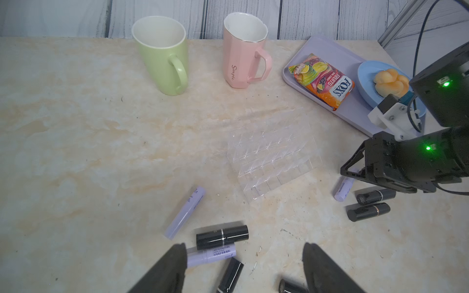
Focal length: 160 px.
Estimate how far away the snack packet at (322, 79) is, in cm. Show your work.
Physical size ≈ 12.6 cm
Endpoints: (302, 63), (345, 97)
Size in pixels = √((345 − 302)² + (97 − 63)²) = 55 px
Distance = focal length × physical size / size in pixels = 160 × 12.6 / 55 = 36.7 cm
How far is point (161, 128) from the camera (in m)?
0.300
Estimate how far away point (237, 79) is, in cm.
34.4
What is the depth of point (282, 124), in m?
0.354
